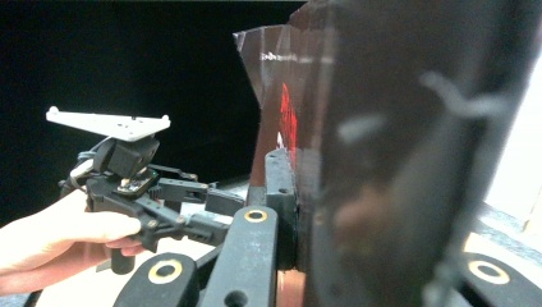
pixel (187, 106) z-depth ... 1282 mm
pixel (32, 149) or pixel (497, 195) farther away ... Pixel (497, 195)
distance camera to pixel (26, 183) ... 1095 mm
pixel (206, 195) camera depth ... 291 mm
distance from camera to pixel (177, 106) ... 1261 mm
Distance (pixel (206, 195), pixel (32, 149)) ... 1140 mm
